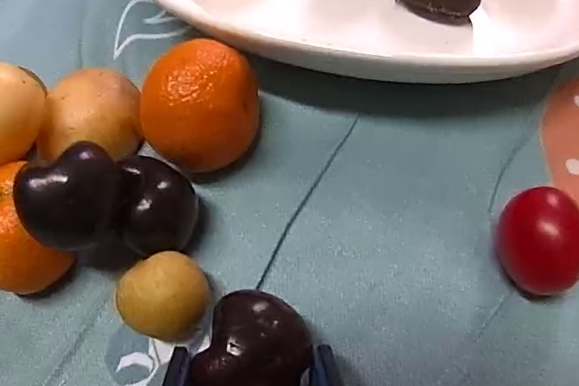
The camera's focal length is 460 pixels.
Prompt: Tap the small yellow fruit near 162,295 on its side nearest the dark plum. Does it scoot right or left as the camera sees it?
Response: Left.

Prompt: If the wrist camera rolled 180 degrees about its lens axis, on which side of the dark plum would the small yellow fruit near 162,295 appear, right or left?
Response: Right.

